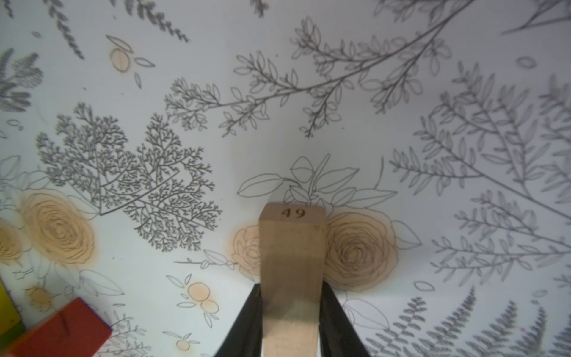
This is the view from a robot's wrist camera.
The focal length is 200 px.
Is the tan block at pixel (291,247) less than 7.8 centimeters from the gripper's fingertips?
Yes
